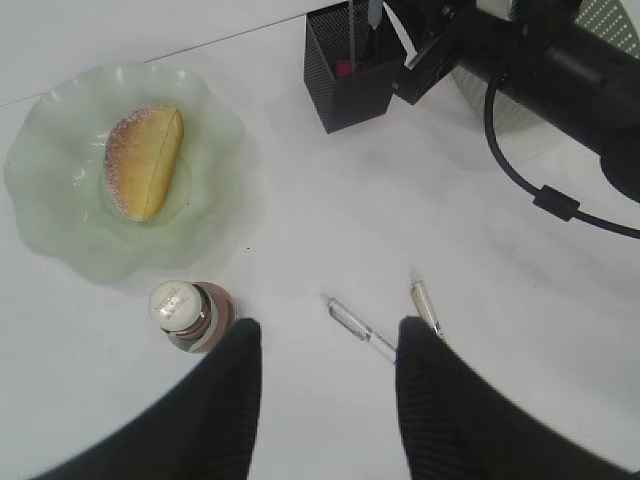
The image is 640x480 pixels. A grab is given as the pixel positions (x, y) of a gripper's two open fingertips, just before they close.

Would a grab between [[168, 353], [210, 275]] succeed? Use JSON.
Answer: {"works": true}

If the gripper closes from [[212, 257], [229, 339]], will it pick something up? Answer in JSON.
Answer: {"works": false, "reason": "slips"}

